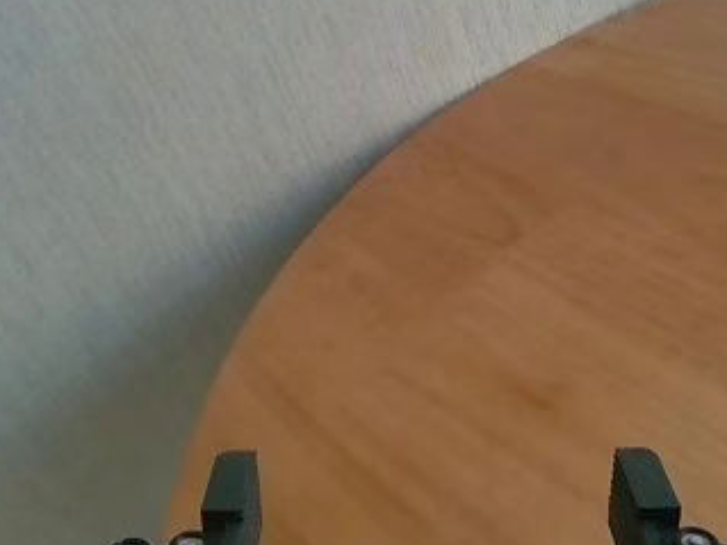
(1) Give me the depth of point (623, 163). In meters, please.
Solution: approx. 0.409 m
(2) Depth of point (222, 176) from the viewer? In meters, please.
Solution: approx. 0.475 m
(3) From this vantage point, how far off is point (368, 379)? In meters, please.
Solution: approx. 0.365 m
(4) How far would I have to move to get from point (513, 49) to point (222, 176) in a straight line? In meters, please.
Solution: approx. 0.178 m
